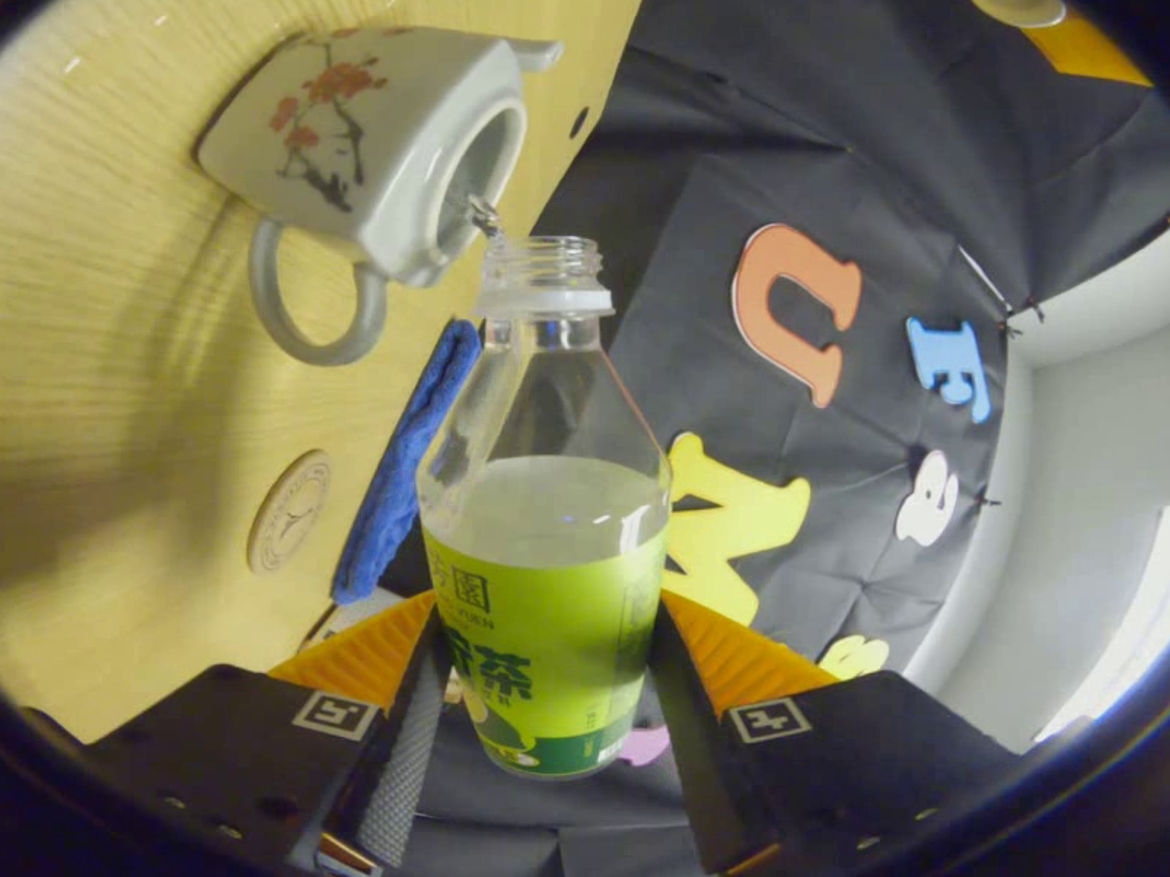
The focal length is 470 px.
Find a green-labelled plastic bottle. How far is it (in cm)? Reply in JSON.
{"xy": [544, 474], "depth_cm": 9.4}
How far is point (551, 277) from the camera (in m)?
0.101
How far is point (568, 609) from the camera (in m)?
0.090
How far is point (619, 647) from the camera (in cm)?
9.8
